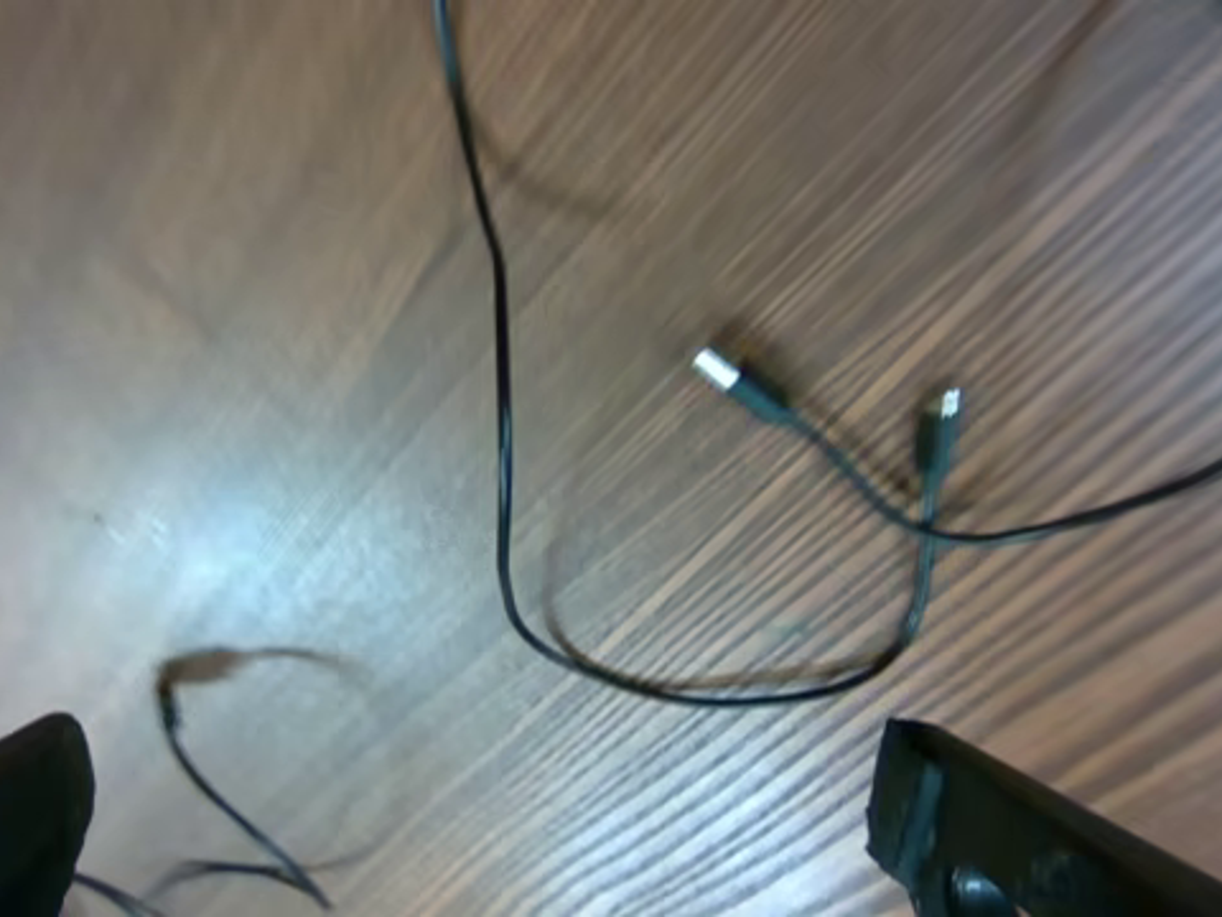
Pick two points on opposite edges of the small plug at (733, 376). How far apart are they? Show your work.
Actual size ~ 3.2 cm
Endpoints: (698, 351), (789, 417)
Size in pixels = sqrt((789 - 698)**2 + (417 - 351)**2) = 112 px
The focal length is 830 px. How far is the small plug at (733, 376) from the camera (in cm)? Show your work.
Distance = focal length * actual size / size in pixels = 830 * 3.2 / 112 = 23.7 cm
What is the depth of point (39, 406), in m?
0.309
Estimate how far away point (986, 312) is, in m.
0.215
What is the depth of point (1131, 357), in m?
0.210
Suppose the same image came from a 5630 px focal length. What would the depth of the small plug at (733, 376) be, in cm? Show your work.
Distance = focal length * actual size / size in pixels = 5630 * 3.2 / 112 = 160.9 cm
